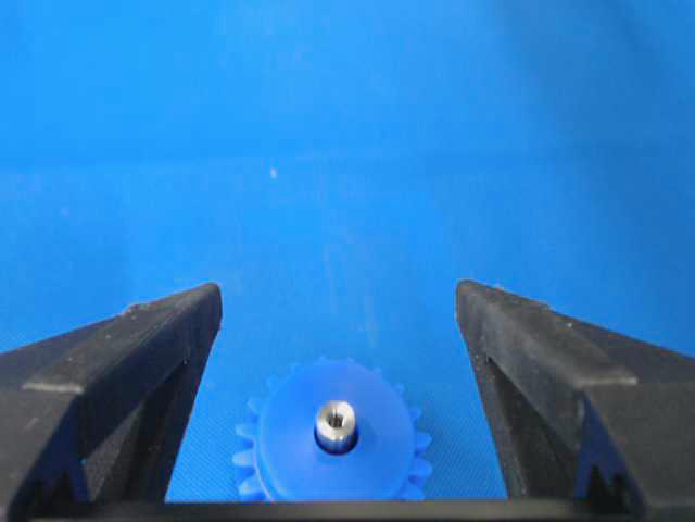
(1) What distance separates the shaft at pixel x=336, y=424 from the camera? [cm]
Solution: 20.4 centimetres.
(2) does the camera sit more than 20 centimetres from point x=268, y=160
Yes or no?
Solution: yes
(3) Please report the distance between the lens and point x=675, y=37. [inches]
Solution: It's about 15.6 inches away.
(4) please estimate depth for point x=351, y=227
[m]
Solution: Roughly 0.311 metres from the viewpoint.
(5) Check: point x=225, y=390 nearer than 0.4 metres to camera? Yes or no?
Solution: yes
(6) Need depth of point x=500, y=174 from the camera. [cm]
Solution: About 33.2 centimetres.
